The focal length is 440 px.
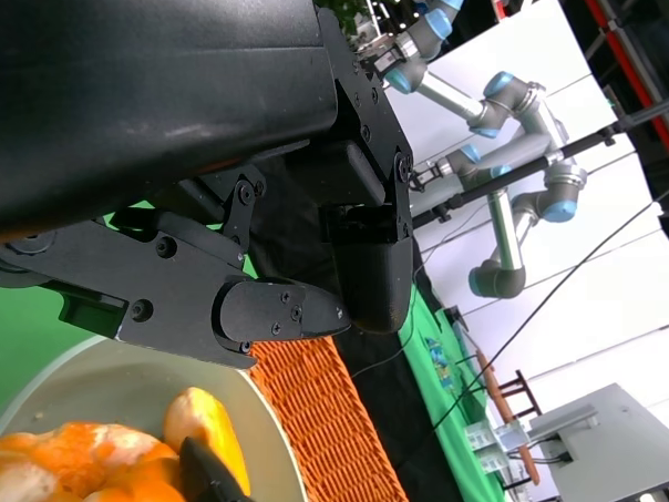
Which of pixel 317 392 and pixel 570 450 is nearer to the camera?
pixel 317 392

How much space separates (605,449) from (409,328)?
2.661ft

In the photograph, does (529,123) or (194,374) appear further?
(529,123)

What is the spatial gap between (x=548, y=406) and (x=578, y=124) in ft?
4.281

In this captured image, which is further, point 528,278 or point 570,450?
point 528,278

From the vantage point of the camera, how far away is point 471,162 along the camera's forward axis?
1.487 metres

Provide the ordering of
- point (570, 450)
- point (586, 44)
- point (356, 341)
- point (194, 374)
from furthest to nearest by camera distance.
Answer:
point (586, 44) > point (570, 450) > point (356, 341) > point (194, 374)

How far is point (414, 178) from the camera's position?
5.042 feet

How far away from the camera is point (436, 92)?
1.566 metres

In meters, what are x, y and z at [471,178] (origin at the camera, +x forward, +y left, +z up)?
(1.501, -0.479, 0.252)

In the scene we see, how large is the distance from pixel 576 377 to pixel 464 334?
679 mm

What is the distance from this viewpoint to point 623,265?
1.870m

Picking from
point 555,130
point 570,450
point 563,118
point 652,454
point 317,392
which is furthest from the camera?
point 563,118

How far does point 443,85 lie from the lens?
1557mm

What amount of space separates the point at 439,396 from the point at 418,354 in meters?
0.100

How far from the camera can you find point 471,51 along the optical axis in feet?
6.077

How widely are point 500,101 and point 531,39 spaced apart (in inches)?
17.56

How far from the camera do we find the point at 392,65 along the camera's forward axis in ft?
3.808

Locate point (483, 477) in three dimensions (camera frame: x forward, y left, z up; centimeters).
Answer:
(92.7, -32.4, -49.1)

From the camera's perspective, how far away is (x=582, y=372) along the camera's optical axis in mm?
1974

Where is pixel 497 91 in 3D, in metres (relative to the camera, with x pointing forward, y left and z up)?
(1.608, -0.618, 0.603)

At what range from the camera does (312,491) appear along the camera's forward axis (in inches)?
17.12

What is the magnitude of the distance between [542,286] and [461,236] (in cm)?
44.3
